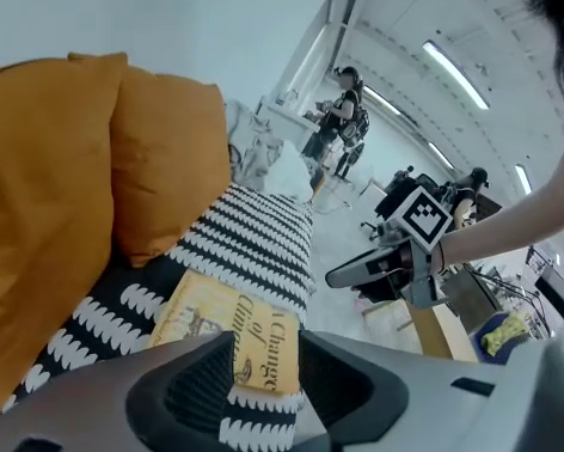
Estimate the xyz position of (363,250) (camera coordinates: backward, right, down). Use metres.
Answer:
(-1.818, 0.865, 0.247)

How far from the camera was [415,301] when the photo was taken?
0.689 feet

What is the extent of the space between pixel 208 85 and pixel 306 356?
69.2cm

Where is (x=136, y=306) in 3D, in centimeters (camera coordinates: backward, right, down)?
(-22.4, -23.7, 12.9)

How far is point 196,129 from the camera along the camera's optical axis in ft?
1.233

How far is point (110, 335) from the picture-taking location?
16.8 centimetres

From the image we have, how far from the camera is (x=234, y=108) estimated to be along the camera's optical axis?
68.8 centimetres

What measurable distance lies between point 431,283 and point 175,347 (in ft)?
0.952

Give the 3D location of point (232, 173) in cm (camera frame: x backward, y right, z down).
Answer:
(-73.8, -20.7, -22.3)

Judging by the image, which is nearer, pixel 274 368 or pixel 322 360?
pixel 322 360

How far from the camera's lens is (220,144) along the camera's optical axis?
53.7 centimetres

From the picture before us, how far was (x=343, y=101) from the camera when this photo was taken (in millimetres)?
1599

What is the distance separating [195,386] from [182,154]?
1.260ft

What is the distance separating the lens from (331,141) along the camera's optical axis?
72.56 inches

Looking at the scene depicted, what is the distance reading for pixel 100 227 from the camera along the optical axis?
6.68 inches

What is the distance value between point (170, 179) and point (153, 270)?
0.579 ft

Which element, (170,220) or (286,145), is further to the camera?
(286,145)

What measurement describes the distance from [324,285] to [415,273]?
42.60 inches

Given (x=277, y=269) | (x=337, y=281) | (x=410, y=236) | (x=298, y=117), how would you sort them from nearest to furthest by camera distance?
(x=410, y=236)
(x=337, y=281)
(x=277, y=269)
(x=298, y=117)

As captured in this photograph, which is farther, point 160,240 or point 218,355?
point 160,240

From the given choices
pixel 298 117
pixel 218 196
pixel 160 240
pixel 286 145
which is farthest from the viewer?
pixel 298 117

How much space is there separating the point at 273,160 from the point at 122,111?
2.207 ft

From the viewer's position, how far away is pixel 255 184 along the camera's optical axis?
777 millimetres
